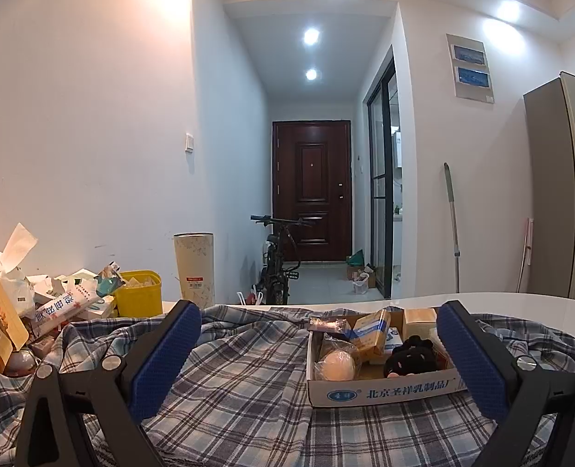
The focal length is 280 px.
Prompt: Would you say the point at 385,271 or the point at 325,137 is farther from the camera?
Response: point at 325,137

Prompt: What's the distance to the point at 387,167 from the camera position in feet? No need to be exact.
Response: 8

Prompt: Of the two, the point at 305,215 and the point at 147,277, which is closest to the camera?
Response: point at 147,277

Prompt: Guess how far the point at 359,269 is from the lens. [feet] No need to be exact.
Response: 11

